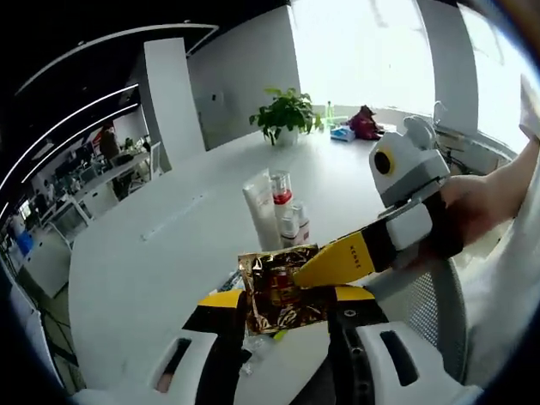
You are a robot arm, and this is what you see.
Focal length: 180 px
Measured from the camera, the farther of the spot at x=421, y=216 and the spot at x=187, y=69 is the spot at x=187, y=69.
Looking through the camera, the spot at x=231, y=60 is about 2369 millimetres away.
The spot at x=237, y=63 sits 2357 millimetres from the camera.
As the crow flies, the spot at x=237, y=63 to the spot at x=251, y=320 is 3334 millimetres.
